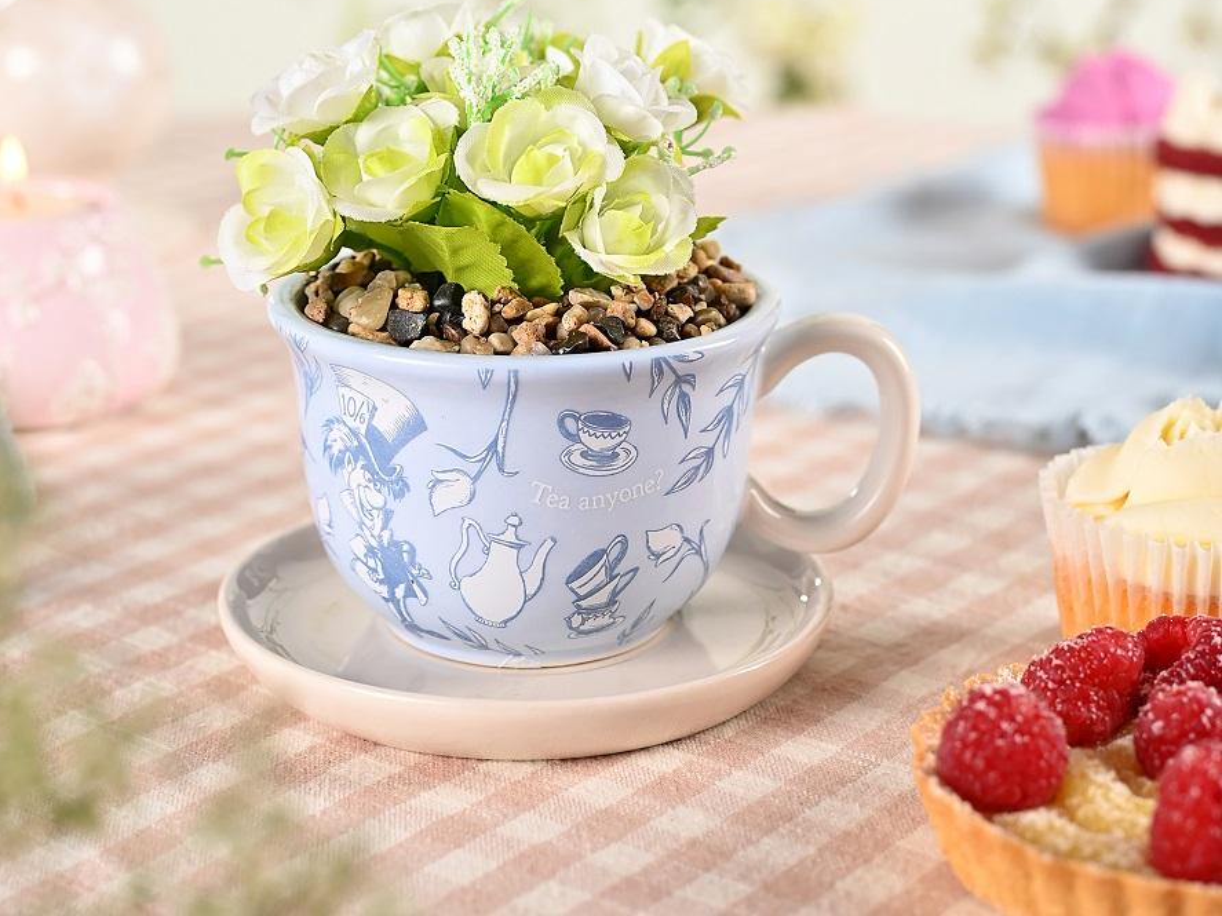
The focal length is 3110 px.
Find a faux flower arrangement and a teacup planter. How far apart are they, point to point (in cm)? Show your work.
Faux flower arrangement: pixel (485, 153), depth ≈ 67.1 cm
Teacup planter: pixel (528, 329), depth ≈ 67.2 cm
Difference across the image ≈ 3.9 cm
Depth difference = 67.2 - 67.1 = 0.1 cm
Total distance = √(difference across the image² + depth difference²) = √(3.9² + 0.1²) = 3.9 cm
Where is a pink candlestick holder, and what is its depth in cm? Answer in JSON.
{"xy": [65, 39], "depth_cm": 111.1}
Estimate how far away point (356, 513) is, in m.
0.70
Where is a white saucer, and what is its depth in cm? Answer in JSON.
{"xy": [536, 701], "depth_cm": 67.3}
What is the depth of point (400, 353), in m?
0.67
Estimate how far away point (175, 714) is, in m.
0.70
